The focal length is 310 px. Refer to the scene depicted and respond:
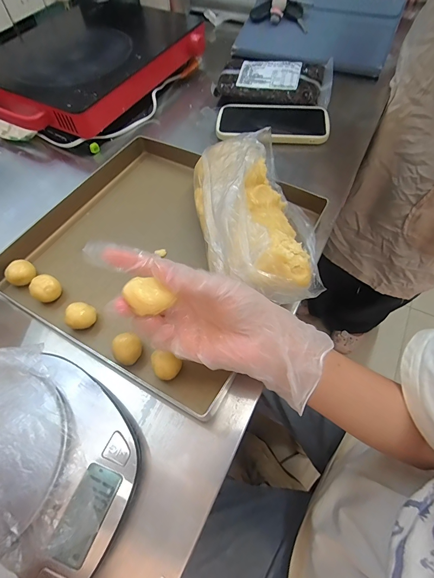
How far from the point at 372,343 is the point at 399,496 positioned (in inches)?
31.81

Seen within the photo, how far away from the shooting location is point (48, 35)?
638 mm

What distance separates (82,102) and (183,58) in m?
0.240

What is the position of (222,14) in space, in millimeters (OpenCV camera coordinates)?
(13, -629, 706)

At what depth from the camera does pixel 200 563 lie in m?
0.432

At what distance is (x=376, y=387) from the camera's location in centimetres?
28.6

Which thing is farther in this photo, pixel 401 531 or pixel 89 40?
pixel 89 40

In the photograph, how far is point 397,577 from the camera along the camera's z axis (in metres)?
0.222

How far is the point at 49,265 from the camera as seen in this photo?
353 mm

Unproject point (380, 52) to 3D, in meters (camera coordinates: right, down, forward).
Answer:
(0.293, -0.425, 0.552)

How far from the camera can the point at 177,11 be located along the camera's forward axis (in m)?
0.636

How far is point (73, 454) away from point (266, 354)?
0.162 meters

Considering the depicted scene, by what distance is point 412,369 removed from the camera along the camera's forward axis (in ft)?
0.953

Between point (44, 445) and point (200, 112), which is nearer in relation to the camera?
point (44, 445)

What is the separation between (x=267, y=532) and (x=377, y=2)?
92.2 cm

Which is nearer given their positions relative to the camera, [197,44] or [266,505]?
[266,505]

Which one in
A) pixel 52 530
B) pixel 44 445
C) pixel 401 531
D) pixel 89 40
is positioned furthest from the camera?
pixel 89 40

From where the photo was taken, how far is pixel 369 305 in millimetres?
972

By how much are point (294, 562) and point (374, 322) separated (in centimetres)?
78.9

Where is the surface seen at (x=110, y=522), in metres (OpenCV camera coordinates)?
(-0.077, 0.169, 0.222)

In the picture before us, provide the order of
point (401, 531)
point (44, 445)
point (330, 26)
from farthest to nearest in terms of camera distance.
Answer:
point (330, 26) → point (401, 531) → point (44, 445)

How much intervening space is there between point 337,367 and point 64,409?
0.227 metres

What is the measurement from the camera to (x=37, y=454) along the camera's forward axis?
0.223m
